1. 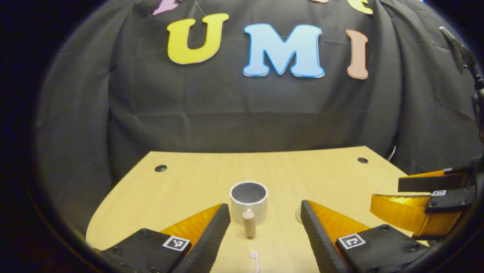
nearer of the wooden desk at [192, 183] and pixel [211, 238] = pixel [211, 238]
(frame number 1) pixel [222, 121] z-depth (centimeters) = 69.5
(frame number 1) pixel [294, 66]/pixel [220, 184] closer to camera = pixel [220, 184]
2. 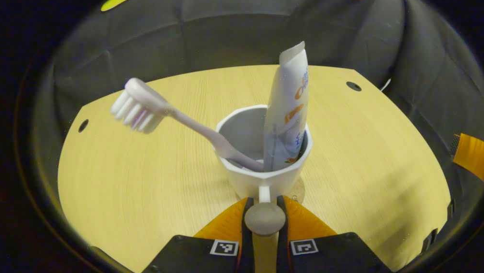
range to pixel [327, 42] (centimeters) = 38.1
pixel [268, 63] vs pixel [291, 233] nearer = pixel [291, 233]
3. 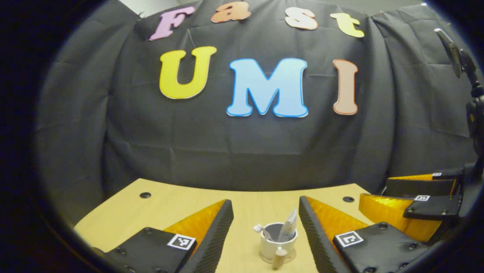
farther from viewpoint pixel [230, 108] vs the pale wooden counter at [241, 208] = pixel [230, 108]
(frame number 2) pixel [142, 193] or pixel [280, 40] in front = pixel [142, 193]
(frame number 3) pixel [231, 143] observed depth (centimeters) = 65.5
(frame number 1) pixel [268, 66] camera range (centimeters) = 57.7
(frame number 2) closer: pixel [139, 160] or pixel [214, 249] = pixel [214, 249]
